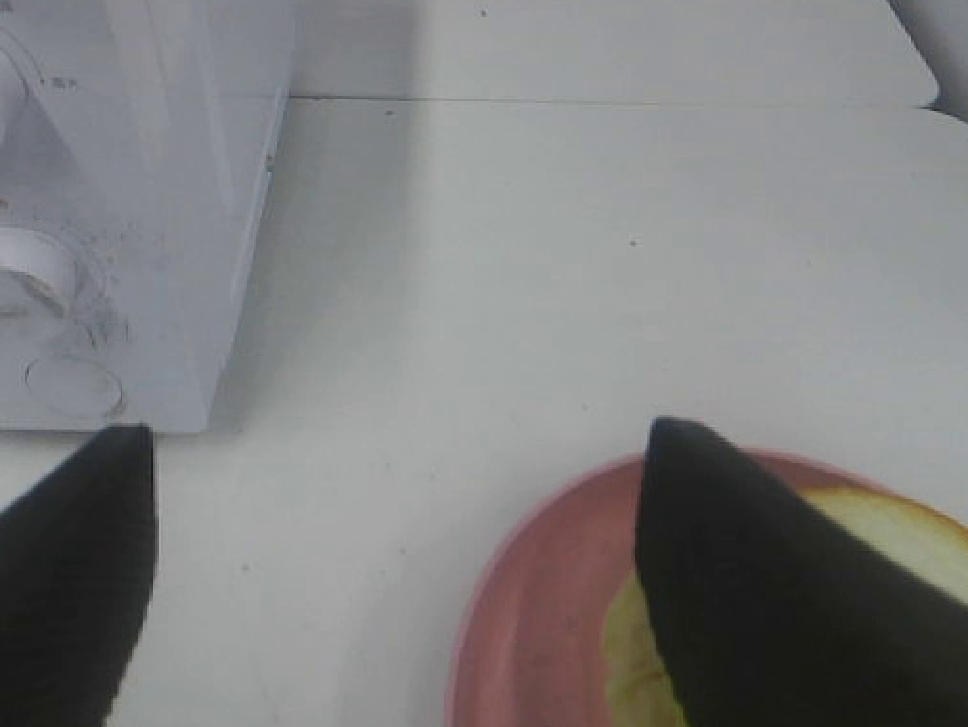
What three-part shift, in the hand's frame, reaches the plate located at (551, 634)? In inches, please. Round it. right by 2, down by 7 and forward by 6
